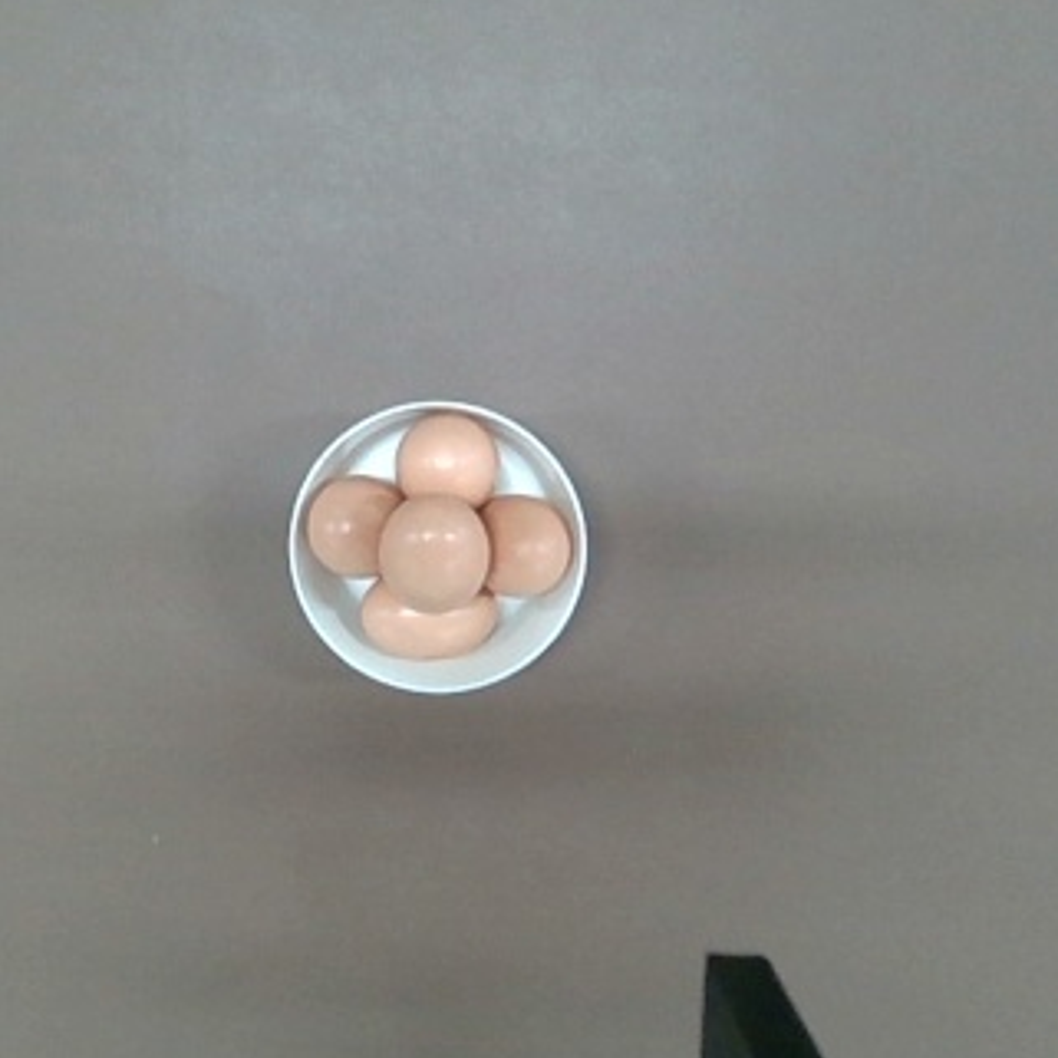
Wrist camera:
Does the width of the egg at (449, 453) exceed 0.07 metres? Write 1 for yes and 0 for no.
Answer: 0
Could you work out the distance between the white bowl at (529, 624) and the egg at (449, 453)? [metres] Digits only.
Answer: 0.080
